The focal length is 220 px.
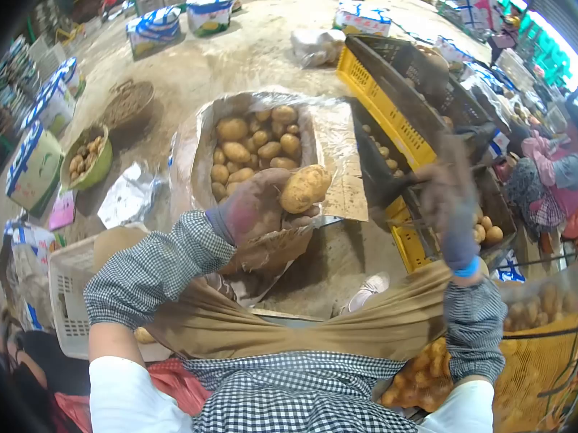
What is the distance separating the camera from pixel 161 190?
0.827 m

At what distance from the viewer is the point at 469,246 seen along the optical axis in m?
0.215

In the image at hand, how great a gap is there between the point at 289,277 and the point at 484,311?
0.640 meters

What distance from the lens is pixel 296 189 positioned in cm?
30.5

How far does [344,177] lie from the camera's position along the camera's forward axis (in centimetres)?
62.9

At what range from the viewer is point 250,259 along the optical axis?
1.861ft

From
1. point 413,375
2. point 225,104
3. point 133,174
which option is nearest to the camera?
point 413,375

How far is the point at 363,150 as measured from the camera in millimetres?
740

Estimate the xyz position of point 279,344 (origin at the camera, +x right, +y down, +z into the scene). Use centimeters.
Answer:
(-2.1, 24.3, 37.3)

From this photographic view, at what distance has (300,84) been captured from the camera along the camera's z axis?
108.9 cm

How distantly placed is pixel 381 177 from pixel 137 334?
3.299ft

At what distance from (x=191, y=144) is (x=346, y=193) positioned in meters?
0.481

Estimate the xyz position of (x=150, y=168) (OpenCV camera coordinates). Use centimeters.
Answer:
(-63.5, -21.2, 85.8)

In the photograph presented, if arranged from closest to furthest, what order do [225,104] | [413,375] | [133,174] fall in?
[413,375]
[225,104]
[133,174]

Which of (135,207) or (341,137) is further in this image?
(135,207)

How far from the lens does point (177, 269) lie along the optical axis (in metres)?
0.262

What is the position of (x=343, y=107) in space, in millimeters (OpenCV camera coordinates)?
(186, -382, 701)

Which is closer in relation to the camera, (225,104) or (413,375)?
(413,375)

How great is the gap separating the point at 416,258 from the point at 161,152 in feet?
3.999

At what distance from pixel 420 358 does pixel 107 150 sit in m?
1.606

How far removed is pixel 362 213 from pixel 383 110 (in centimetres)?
42.6

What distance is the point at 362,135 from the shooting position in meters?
0.742
